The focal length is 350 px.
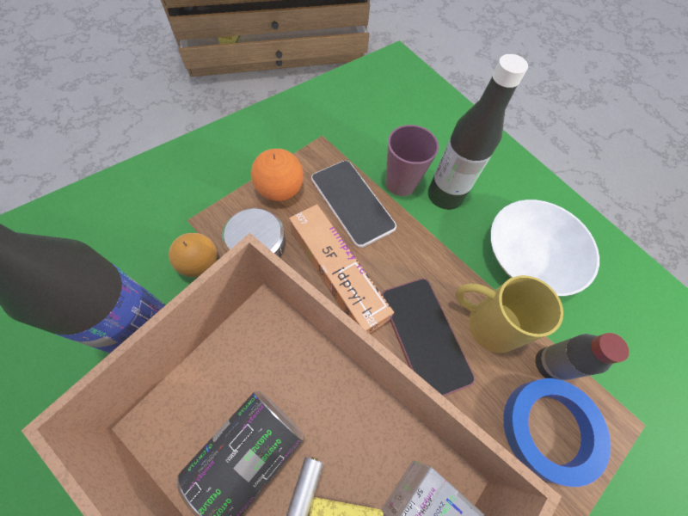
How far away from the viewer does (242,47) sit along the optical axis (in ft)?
4.58

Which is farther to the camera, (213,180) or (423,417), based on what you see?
(213,180)

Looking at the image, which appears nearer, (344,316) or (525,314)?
(344,316)

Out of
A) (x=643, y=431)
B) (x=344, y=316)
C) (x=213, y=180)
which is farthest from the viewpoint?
(x=213, y=180)

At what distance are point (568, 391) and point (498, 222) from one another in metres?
0.24

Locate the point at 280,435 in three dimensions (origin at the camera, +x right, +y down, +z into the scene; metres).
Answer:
(-0.063, 0.176, 0.351)

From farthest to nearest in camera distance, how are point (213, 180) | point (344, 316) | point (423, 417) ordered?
point (213, 180)
point (423, 417)
point (344, 316)

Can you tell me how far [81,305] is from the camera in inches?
11.23

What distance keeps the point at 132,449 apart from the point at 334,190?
42.4cm

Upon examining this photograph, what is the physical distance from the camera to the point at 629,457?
425 mm

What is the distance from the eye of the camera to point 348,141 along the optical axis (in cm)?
61.8

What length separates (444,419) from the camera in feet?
1.15

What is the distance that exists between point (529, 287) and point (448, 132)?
0.34m

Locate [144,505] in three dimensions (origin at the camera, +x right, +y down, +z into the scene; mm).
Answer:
(-189, 233, 335)

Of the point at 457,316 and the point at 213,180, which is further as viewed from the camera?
the point at 213,180

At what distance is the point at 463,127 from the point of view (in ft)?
1.45

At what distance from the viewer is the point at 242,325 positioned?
0.47 meters

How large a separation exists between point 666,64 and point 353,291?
7.502ft

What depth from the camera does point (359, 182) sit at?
1.864ft

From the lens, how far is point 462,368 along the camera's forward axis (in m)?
0.45

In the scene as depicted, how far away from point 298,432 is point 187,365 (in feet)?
0.57

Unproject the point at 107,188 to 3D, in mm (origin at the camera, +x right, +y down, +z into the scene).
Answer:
(-369, -108, 552)

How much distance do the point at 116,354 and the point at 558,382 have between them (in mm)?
489
